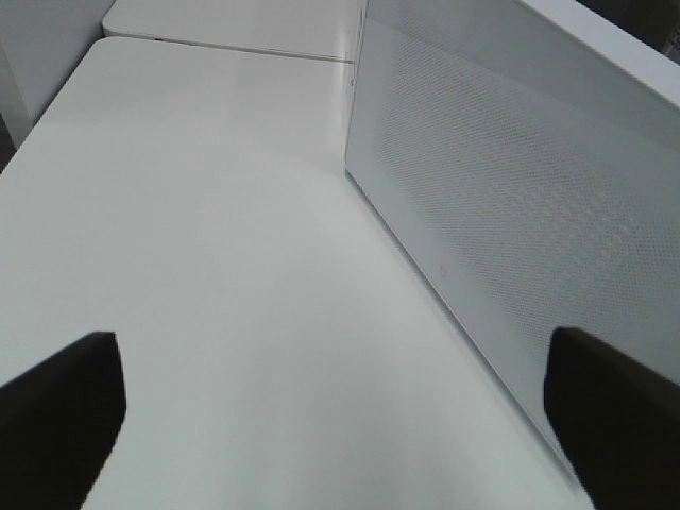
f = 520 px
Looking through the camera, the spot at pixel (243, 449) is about 34.0 centimeters away.
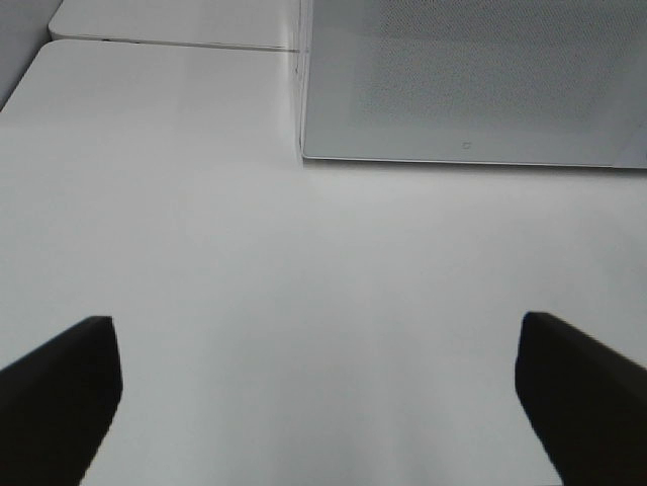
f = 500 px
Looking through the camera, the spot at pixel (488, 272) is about 43.6 centimeters away.
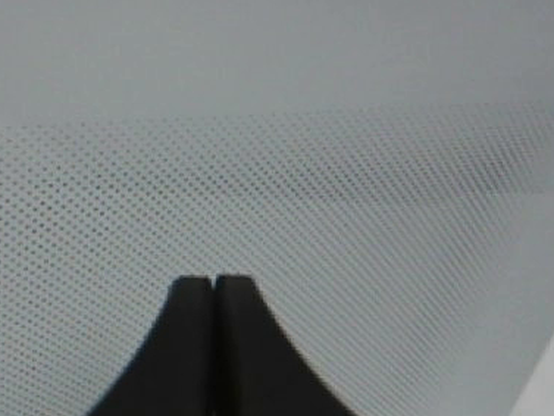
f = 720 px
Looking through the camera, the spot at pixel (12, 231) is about 15.9 centimeters away.
